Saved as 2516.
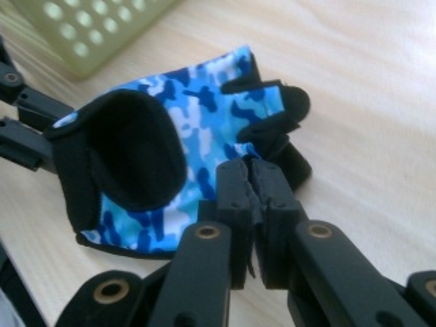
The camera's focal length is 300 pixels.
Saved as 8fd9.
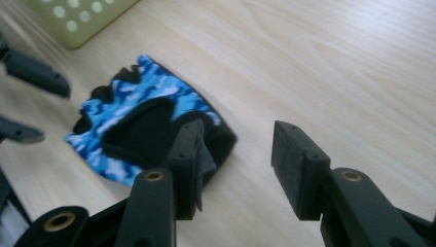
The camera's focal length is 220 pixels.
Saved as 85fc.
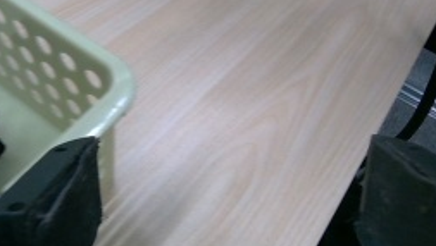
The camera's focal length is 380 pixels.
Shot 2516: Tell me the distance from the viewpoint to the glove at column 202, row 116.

That's 13.0 cm.

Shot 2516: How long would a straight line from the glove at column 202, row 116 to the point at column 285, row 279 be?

approx 7.8 cm

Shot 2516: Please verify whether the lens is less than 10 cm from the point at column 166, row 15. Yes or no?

no

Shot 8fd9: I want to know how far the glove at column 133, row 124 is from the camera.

Maybe 16.1 cm.

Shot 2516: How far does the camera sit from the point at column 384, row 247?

It's 12.5 cm away.

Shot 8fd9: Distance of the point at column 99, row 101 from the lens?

It's about 17.6 cm away.

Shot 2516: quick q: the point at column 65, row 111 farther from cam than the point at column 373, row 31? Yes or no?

no

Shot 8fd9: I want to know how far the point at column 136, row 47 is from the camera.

22.0 cm.

